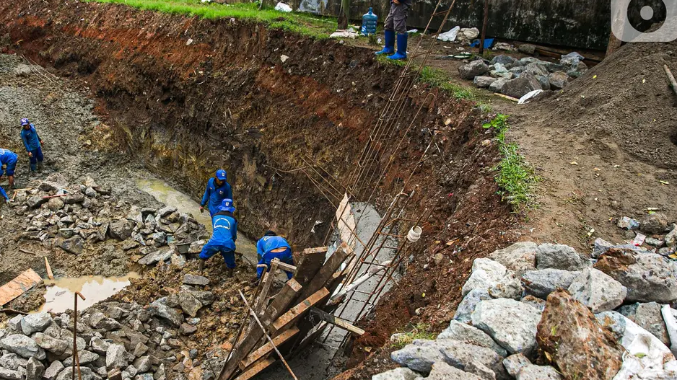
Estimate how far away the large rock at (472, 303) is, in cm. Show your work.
Edge pixels: (486, 288), (456, 320)
True size ~ 30.9 cm
Apparent size = sqrt((486 - 456)**2 + (320 - 288)**2) = 44 px
Focal length ~ 460 px
Distance from the camera = focal length * true size / apparent size = 460 * 30.9 / 44 = 323.0 cm
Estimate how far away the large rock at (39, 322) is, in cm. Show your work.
Edge pixels: (21, 327), (52, 318)
True size ~ 39.5 cm
Apparent size = sqrt((52 - 21)**2 + (327 - 318)**2) = 32 px
Distance from the camera = focal length * true size / apparent size = 460 * 39.5 / 32 = 567.8 cm
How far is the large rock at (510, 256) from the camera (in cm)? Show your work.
Edge pixels: (488, 256), (536, 253)
True size ~ 38.0 cm
Apparent size = sqrt((536 - 488)**2 + (256 - 253)**2) = 48 px
Distance from the camera = focal length * true size / apparent size = 460 * 38.0 / 48 = 364.2 cm
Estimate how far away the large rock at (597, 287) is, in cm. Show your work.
Edge pixels: (577, 274), (620, 305)
True size ~ 31.8 cm
Apparent size = sqrt((620 - 577)**2 + (305 - 274)**2) = 53 px
Distance from the camera = focal length * true size / apparent size = 460 * 31.8 / 53 = 276.0 cm
